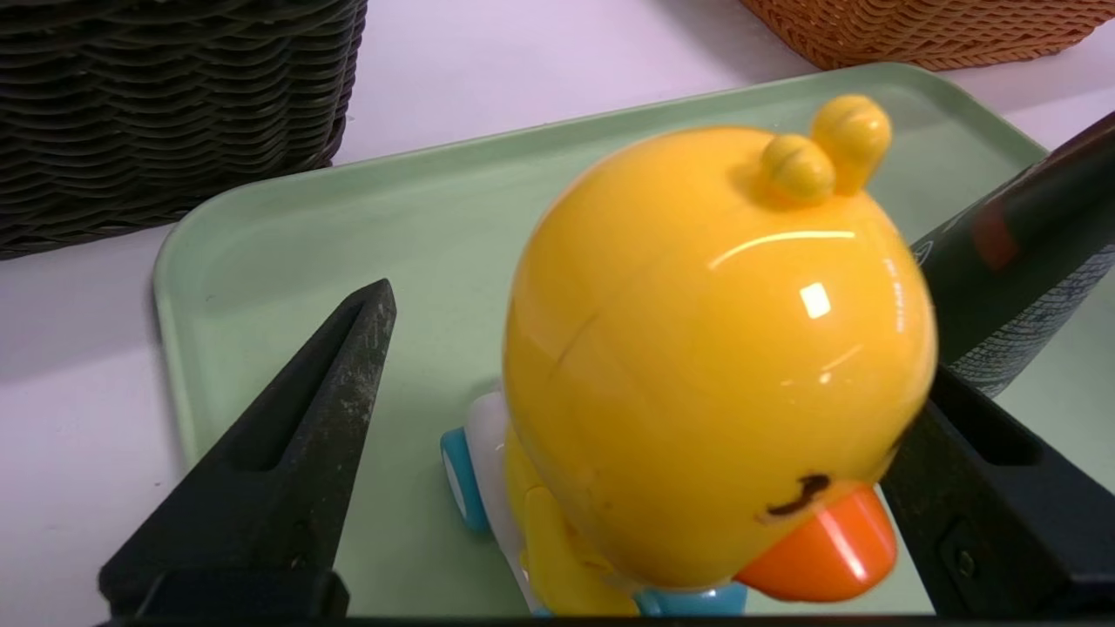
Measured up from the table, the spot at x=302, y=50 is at 7 centimetres.
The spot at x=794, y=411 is 11 centimetres above the table.
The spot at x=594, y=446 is 10 centimetres above the table.
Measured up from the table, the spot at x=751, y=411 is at 11 centimetres.
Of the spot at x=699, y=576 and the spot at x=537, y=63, the spot at x=699, y=576 is higher.
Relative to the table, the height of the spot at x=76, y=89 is 7 centimetres.
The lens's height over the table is 15 centimetres.
